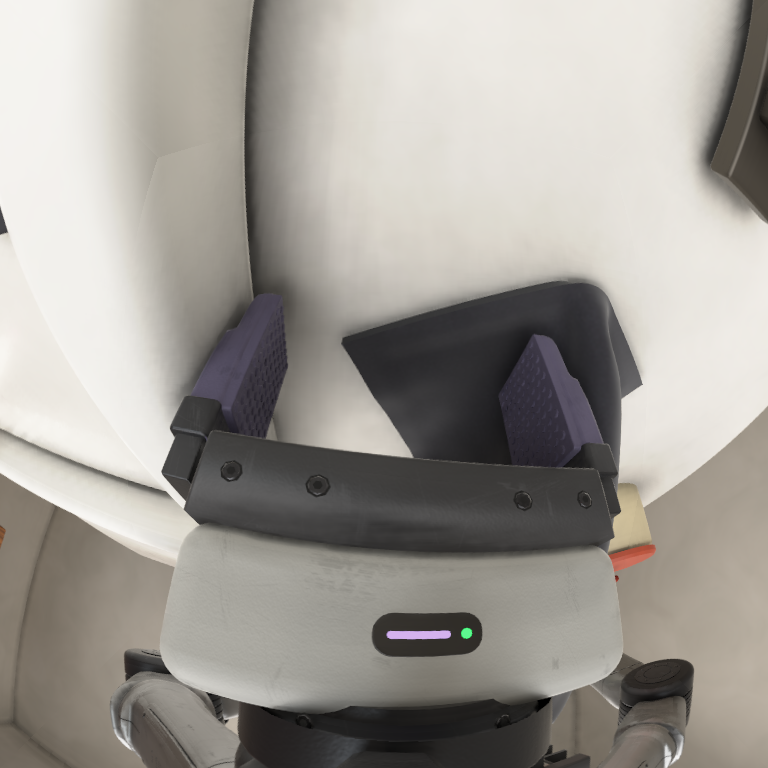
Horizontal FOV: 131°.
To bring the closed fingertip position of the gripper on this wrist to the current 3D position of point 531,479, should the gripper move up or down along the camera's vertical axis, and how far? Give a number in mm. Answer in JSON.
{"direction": "down", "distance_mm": 35}

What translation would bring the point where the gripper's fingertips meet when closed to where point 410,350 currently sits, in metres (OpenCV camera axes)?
(0.004, -0.002, 0.019)

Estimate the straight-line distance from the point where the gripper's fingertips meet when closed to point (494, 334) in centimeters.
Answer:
4.2

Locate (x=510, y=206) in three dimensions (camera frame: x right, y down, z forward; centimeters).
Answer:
(4.5, -6.3, 10.1)

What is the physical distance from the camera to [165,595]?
1388 mm

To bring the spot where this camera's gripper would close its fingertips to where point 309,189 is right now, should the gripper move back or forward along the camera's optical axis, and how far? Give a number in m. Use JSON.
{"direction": "back", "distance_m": 0.030}

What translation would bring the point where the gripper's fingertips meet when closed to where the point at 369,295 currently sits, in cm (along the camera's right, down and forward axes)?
(-1.4, -2.3, 0.3)

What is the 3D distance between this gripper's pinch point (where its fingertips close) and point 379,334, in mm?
17

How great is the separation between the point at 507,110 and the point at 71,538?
109.33 inches

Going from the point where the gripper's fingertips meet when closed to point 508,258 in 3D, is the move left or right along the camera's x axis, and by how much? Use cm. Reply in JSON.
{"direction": "right", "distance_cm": 4.0}

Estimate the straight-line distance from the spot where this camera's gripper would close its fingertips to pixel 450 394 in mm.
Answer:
52

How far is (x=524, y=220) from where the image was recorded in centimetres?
10.4

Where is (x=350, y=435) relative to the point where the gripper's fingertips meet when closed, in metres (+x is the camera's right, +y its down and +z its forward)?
(-0.030, 0.046, 0.081)

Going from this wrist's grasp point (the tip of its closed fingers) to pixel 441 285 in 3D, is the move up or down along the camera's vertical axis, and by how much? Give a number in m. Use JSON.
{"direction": "up", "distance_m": 0.026}

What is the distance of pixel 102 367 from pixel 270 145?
0.285 feet

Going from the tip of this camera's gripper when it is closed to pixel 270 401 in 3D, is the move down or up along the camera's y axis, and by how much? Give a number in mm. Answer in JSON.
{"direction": "down", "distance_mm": 20}

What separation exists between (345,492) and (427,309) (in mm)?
96

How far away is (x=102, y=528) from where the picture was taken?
757 millimetres

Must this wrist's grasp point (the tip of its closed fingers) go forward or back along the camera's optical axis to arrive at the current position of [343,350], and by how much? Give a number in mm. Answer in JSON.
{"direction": "forward", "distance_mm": 27}

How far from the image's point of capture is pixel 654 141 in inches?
2.74
